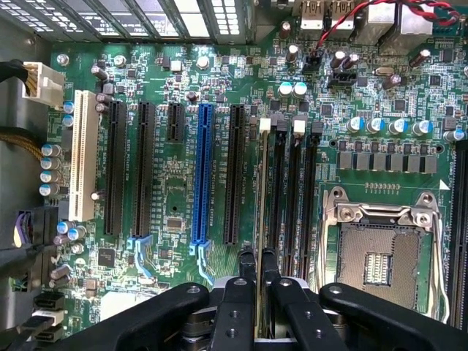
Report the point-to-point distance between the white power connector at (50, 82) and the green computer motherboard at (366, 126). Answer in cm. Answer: Approximately 20.6 cm
